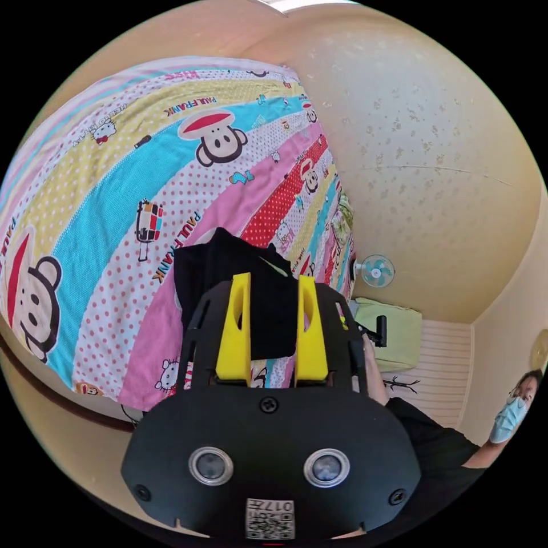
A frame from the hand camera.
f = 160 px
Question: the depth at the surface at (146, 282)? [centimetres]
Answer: about 26.3 cm

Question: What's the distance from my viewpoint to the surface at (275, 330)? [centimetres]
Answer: about 57.7 cm

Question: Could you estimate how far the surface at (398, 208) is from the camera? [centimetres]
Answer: about 116.3 cm

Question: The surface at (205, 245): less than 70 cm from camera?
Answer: yes

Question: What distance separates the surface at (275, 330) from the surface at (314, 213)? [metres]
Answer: about 0.659 m

